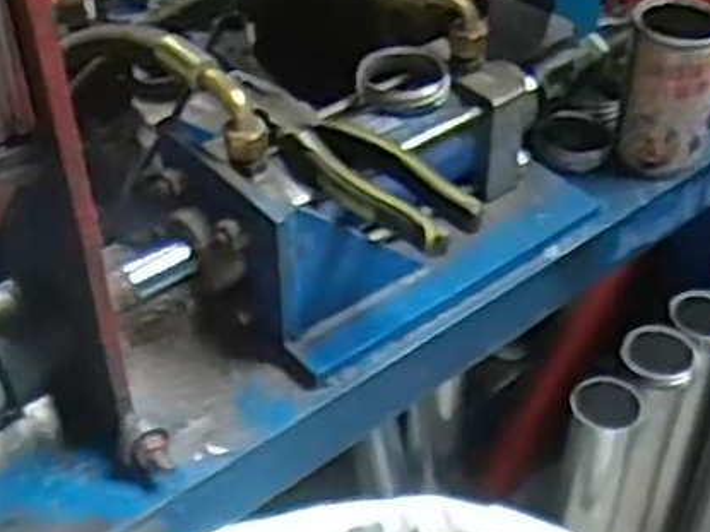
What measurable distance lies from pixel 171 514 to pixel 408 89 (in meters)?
0.31

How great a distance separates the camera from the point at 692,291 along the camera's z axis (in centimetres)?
91.6

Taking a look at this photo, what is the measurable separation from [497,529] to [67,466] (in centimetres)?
23.4

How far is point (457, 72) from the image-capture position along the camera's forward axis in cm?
72.2

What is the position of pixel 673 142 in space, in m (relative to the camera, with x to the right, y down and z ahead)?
(0.223, -0.086, 0.774)

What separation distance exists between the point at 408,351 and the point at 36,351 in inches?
8.74

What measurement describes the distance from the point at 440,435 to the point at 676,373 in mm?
228

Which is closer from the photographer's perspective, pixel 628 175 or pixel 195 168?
pixel 195 168

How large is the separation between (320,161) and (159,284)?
116 millimetres

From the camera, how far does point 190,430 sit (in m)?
0.62

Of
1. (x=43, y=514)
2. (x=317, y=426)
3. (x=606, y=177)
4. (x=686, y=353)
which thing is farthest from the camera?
(x=686, y=353)

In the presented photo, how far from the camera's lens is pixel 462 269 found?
27.75 inches

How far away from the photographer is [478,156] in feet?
2.36

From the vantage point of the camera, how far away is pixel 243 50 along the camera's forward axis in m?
0.97

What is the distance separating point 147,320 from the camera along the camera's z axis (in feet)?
2.23

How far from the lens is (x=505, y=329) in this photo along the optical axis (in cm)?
74.5

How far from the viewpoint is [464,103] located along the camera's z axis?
70.7cm

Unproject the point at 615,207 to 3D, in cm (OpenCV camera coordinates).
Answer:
(18.3, -4.1, 77.5)

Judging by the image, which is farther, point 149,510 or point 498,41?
point 498,41

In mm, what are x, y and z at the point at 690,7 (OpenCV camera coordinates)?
(235, -181, 774)

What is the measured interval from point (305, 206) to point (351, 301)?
0.261 ft

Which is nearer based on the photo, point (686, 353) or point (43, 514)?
point (43, 514)

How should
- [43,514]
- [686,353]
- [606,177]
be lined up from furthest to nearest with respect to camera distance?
[686,353] > [606,177] > [43,514]
